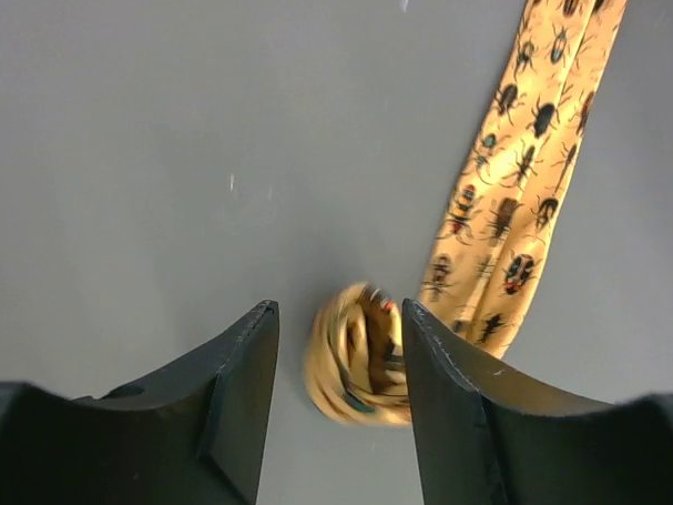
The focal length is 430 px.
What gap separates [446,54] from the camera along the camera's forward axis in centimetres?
26.7

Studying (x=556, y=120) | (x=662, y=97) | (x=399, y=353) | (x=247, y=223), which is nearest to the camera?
(x=399, y=353)

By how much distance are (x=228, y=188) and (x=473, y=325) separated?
15.4cm

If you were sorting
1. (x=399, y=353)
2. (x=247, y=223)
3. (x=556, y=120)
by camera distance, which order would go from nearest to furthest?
(x=399, y=353) < (x=247, y=223) < (x=556, y=120)

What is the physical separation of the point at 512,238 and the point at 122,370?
222 millimetres

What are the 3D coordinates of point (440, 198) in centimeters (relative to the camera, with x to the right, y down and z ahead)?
(6.1, -3.2, 25.3)

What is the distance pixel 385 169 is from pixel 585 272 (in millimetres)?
138

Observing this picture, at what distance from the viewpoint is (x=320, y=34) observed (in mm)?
255

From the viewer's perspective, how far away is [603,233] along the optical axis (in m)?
0.267

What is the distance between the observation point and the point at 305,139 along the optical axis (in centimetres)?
24.5

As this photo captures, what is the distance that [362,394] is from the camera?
0.668 feet

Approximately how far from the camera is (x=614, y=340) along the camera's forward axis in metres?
0.259

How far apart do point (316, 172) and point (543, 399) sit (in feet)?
0.635

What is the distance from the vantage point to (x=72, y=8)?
0.234 metres

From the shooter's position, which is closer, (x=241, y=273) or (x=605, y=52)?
(x=241, y=273)

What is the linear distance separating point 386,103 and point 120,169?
0.501ft

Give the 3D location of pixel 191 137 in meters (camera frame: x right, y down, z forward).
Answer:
(-0.079, -0.063, 0.235)

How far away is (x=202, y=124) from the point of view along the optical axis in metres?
0.237

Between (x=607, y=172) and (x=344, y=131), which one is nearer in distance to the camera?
(x=344, y=131)

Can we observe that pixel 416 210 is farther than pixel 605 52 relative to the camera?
No

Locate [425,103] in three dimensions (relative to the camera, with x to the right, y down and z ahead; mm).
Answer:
(53, -89, 260)

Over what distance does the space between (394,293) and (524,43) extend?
176 mm

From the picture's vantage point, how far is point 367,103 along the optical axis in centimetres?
25.4
